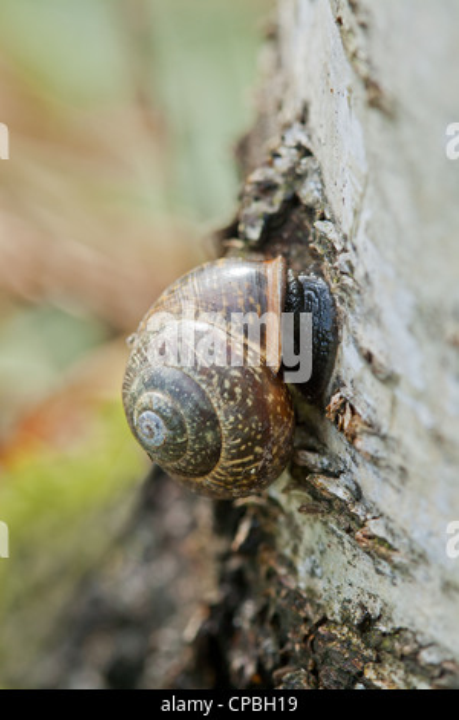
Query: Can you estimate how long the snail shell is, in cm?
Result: Approx. 2.0 centimetres.
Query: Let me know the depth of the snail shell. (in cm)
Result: Approx. 9.7 centimetres.
